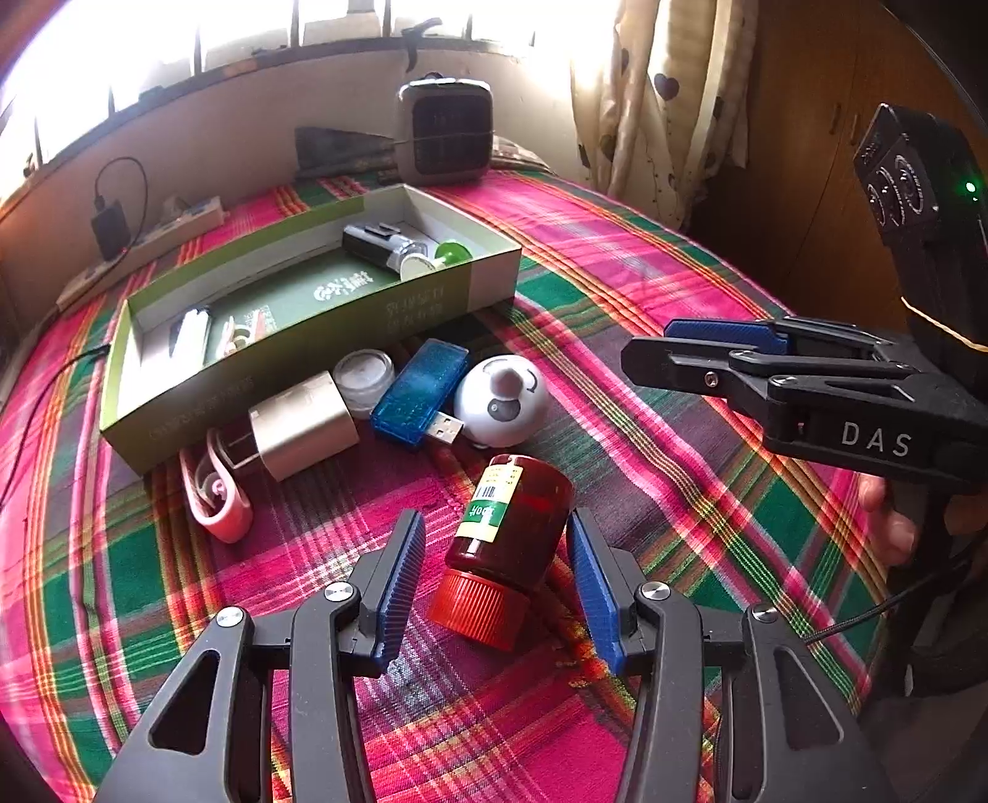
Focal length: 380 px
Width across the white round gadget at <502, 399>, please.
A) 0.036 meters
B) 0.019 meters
A
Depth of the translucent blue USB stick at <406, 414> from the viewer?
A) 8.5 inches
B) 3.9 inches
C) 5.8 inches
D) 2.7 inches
C
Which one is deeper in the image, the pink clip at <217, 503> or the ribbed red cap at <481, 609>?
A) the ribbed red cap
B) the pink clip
B
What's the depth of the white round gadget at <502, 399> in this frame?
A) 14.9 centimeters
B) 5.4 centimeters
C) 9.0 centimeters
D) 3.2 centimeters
A
